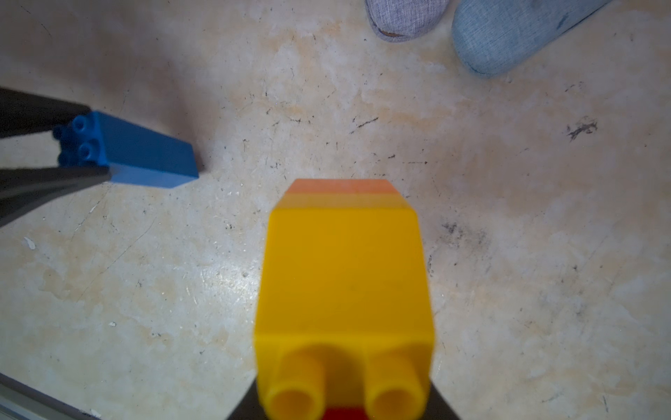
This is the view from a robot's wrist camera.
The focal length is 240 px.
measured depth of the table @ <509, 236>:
20 cm
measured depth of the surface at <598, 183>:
19 cm
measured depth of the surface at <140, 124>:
24 cm
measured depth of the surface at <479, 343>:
21 cm
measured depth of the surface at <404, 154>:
21 cm
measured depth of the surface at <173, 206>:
24 cm
